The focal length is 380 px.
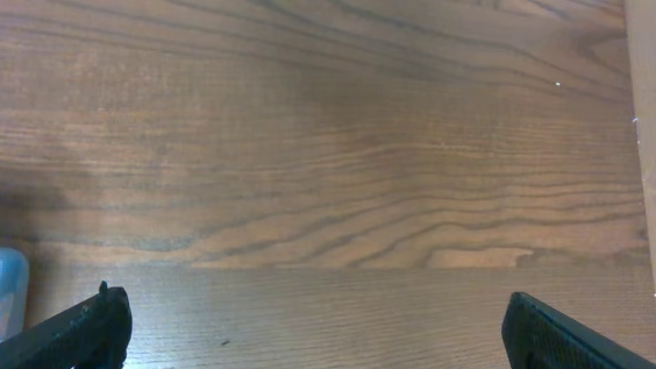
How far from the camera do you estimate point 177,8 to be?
0.35 metres

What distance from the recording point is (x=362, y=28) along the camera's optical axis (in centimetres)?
39.1

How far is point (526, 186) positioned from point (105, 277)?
421 mm

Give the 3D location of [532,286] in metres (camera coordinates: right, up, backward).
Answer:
(0.214, -0.107, -0.400)

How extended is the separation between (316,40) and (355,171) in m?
0.14

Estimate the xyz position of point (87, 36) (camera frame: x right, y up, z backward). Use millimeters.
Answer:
(-212, 131, -323)

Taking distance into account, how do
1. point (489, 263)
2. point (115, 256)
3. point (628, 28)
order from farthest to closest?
point (628, 28) → point (489, 263) → point (115, 256)

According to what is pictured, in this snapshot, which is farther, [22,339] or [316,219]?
[316,219]

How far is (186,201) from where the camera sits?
1.071ft

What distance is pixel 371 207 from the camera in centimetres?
36.8

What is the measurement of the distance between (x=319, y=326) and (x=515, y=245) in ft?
0.74

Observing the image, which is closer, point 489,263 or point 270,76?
point 270,76

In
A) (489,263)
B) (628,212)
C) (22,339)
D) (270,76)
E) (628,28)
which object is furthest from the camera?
(628,28)

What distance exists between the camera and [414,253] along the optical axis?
373 mm

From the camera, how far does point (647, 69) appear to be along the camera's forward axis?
45.8 cm

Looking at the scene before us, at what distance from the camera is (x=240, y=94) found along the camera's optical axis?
1.149ft

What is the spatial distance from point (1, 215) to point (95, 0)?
0.20 meters

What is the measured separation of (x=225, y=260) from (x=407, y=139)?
0.698 feet

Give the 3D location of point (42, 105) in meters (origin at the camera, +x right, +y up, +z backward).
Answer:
(-0.241, 0.067, -0.307)

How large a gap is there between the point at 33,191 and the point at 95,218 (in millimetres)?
53

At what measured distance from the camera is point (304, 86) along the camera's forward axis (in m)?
0.37

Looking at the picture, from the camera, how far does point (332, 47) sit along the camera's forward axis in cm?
37.9

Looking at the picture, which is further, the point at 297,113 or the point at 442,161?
the point at 442,161
